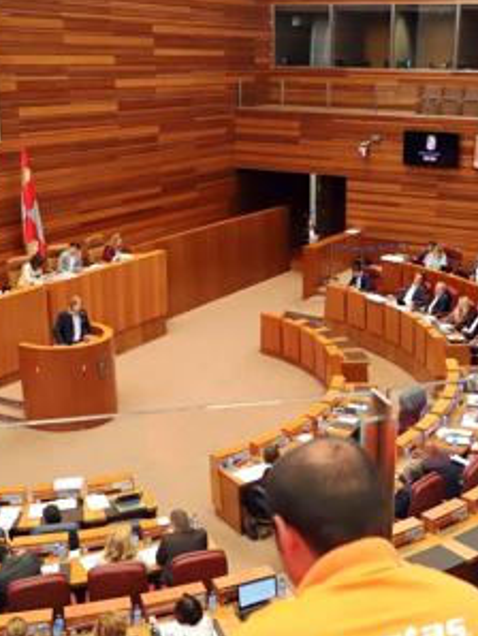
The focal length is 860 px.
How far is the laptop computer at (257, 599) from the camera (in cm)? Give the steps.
Opposite edges: (236, 604), (278, 579)
True size ≈ 30.6 cm
Apparent size = √((278 - 236)² + (604 - 579)²) = 49 px
Depth = focal length × true size / apparent size = 860 × 30.6 / 49 = 537.1 cm
